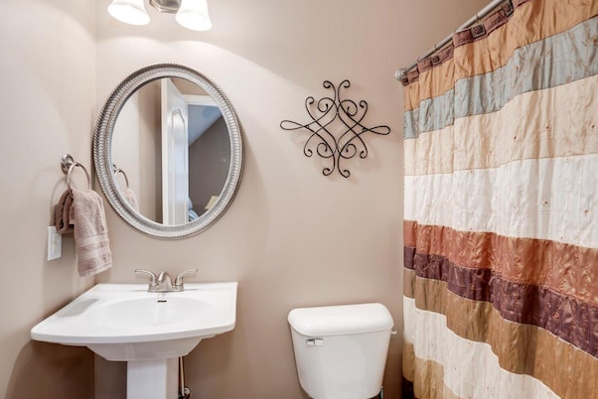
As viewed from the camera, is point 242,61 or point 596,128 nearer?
point 596,128

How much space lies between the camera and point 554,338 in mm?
838

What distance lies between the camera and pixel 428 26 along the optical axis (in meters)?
1.65

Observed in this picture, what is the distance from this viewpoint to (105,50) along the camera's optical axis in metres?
1.44

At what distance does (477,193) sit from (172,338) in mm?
1164

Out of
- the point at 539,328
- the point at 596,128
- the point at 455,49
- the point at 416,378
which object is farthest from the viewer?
the point at 416,378

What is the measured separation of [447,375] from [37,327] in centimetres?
148

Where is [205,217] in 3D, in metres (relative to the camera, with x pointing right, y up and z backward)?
(-0.45, -0.09, -1.49)

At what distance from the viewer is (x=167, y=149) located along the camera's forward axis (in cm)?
149

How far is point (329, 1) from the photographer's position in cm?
157

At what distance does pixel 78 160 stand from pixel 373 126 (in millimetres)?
1386

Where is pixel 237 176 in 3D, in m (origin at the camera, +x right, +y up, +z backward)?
(-0.29, 0.11, -1.49)

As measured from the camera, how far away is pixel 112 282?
1472 mm

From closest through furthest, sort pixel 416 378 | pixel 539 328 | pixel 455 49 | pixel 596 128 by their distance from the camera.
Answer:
pixel 596 128 < pixel 539 328 < pixel 455 49 < pixel 416 378

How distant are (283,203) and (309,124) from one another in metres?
0.42

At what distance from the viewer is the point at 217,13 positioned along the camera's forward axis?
4.93 feet

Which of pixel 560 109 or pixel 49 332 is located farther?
pixel 49 332

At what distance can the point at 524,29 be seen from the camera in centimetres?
89

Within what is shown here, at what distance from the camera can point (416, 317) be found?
1.46 metres

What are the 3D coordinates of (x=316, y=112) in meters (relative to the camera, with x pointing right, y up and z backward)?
(0.09, 0.44, -1.57)

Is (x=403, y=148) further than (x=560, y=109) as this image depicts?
Yes

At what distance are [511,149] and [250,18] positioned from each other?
129cm

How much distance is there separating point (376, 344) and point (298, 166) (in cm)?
91
